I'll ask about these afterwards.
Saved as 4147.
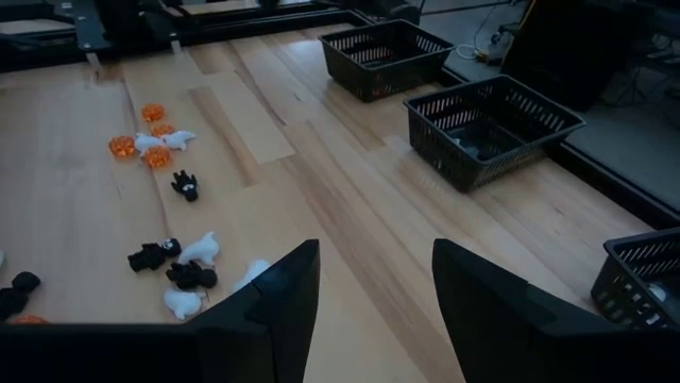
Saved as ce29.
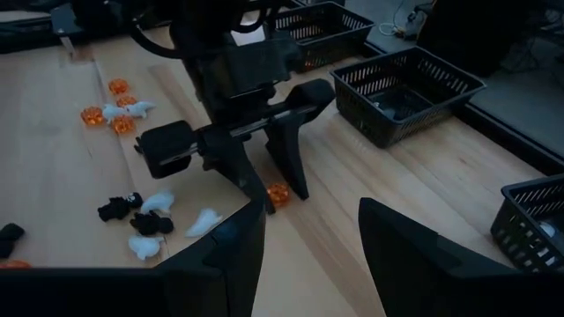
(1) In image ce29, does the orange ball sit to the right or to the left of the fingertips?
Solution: left
